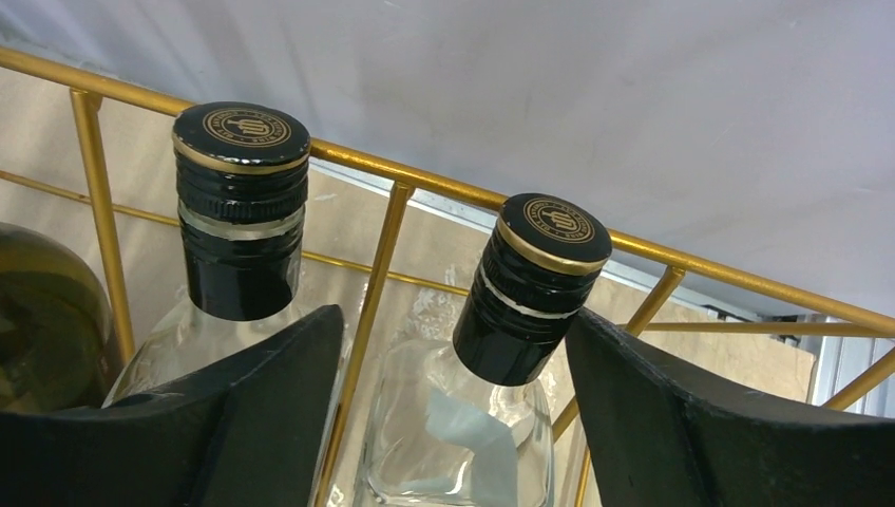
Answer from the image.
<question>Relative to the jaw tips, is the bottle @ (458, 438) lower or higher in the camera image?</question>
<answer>Lower.</answer>
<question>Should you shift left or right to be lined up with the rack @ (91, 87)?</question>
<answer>Left.</answer>
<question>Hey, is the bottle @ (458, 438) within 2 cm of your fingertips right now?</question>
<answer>No.</answer>
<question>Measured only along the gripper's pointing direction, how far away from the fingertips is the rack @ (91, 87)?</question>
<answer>30 mm.</answer>
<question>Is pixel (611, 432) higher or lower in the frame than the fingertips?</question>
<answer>Lower.</answer>
